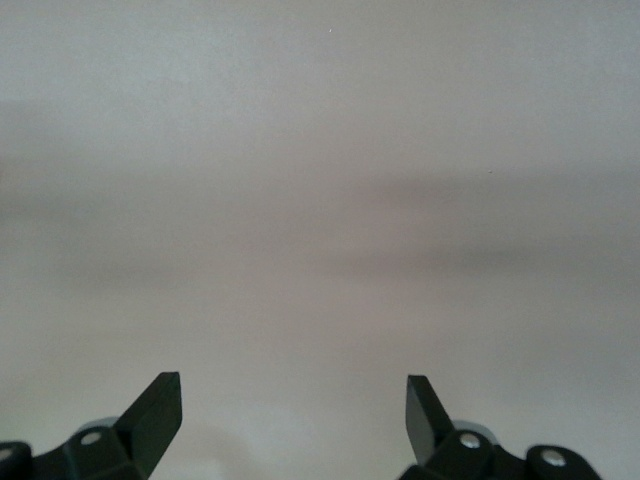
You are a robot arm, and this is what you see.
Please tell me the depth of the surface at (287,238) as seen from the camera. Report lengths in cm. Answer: 49.6 centimeters
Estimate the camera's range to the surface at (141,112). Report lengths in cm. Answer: 45.4 centimeters
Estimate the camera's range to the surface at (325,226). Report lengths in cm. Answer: 48.9 centimeters
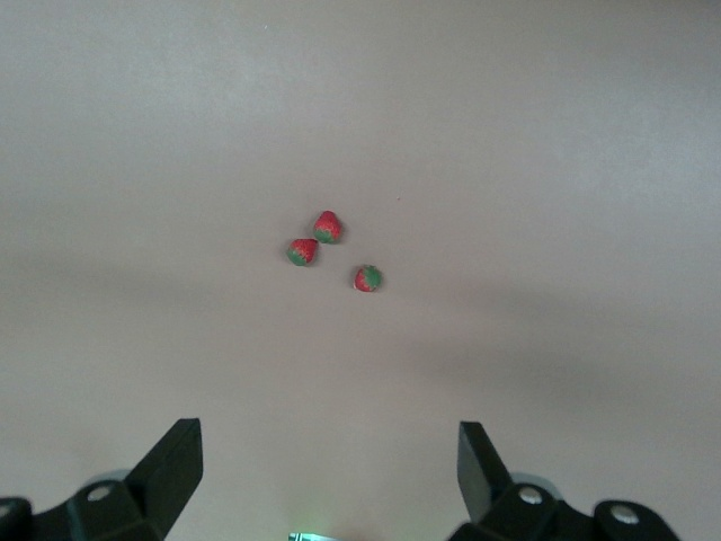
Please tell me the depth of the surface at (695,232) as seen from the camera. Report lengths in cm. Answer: 52.2 centimeters
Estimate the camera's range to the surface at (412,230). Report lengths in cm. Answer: 53.5 centimeters
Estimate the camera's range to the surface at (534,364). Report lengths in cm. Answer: 57.1 centimeters
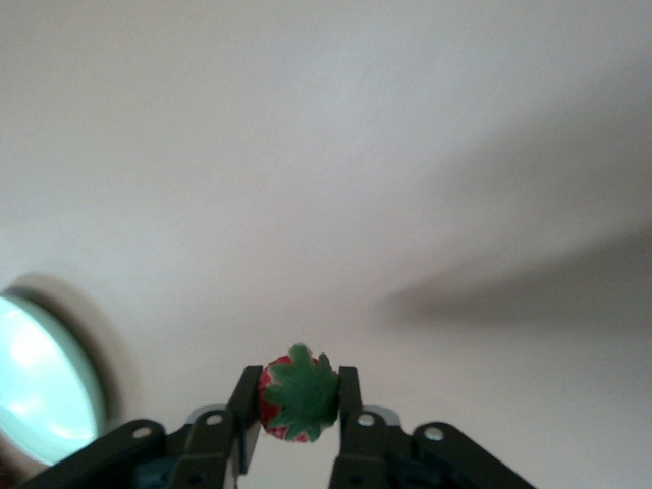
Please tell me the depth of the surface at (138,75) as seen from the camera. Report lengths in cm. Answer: 25.2 centimeters
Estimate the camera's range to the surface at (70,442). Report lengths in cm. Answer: 38.0 centimeters
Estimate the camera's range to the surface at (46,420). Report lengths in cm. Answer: 38.6 centimeters
